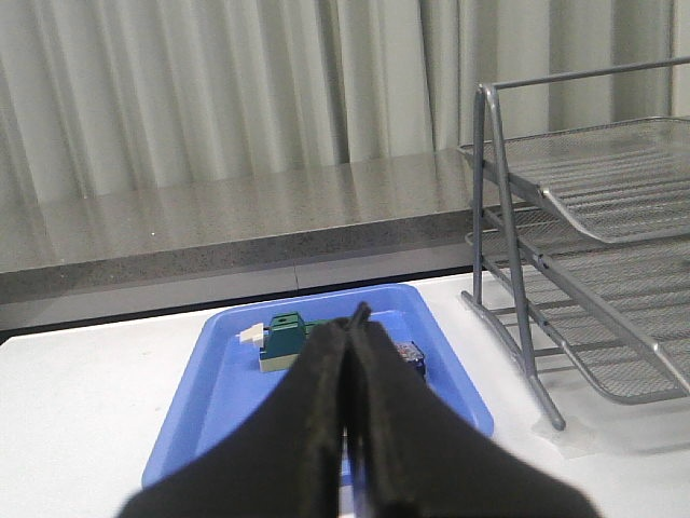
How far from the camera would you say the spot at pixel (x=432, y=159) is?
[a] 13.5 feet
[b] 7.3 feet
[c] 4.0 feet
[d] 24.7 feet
c
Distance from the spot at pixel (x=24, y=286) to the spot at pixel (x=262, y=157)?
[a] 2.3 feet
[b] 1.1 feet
a
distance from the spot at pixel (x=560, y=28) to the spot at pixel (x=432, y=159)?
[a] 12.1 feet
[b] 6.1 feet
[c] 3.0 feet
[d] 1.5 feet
d
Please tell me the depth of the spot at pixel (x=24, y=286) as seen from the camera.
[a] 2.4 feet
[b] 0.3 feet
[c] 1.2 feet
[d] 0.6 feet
a
